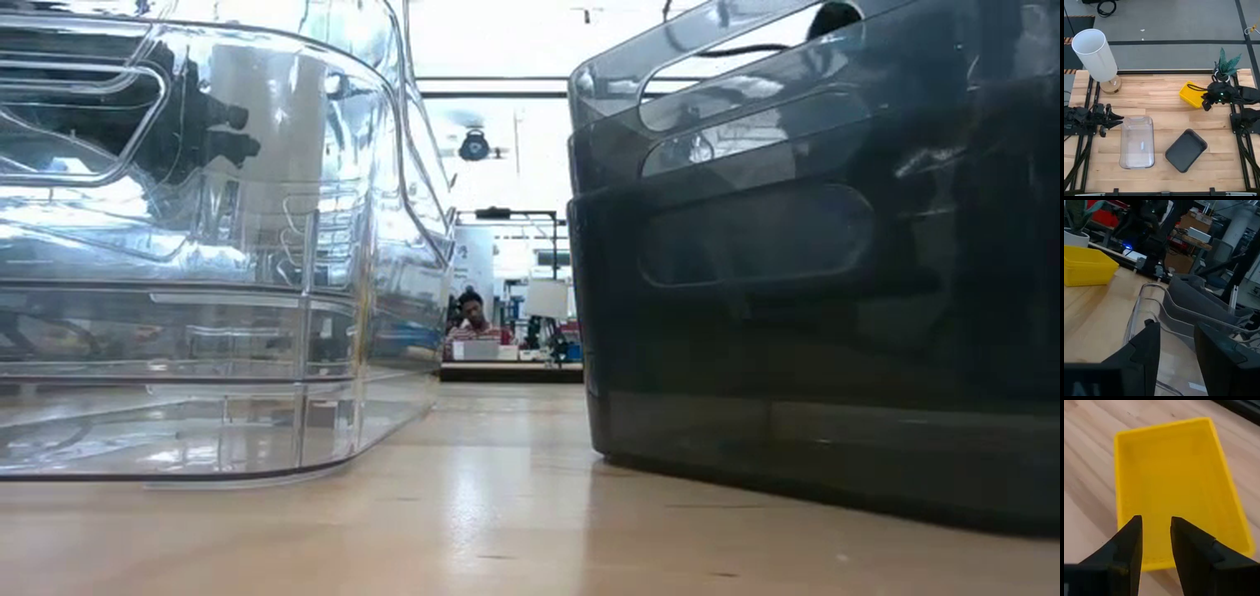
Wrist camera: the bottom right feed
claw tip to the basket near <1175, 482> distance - 154 mm
